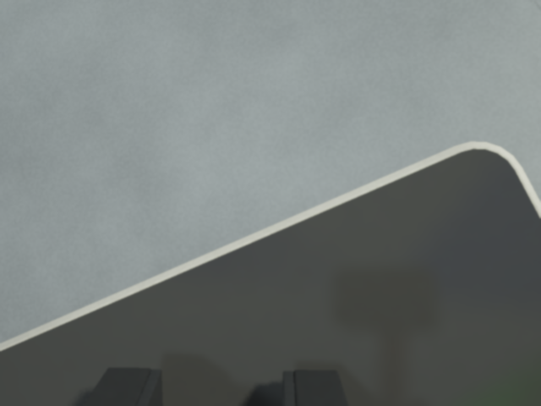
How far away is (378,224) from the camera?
0.390 feet

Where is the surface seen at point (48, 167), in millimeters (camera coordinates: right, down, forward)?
(-60, -10, 147)

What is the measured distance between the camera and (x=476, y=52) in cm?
12.9

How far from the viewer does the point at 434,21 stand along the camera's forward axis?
0.13m

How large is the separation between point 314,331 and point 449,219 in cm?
3.8

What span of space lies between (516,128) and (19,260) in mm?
129

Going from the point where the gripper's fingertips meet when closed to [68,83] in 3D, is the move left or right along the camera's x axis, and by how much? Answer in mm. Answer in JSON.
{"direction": "left", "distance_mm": 46}

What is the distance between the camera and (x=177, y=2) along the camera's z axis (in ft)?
0.48

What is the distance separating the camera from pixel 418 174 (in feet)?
0.39

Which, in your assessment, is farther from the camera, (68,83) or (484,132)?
(68,83)

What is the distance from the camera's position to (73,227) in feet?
0.47

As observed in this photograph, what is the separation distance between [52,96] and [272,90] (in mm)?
62

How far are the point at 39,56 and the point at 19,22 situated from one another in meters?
0.01

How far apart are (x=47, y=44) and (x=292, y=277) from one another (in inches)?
3.83

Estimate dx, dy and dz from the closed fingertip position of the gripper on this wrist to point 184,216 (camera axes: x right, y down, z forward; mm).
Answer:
(-12, -38, 25)

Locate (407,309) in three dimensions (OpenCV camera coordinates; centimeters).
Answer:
(2.9, 2.3, 11.5)

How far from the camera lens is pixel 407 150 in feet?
0.42

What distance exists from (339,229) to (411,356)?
1.20 inches

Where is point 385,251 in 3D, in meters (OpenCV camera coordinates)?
(0.025, 0.011, 0.118)

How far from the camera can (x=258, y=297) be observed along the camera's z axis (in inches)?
4.78

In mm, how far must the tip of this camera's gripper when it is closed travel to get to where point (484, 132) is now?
84

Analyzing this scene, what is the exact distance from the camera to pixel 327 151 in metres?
0.13
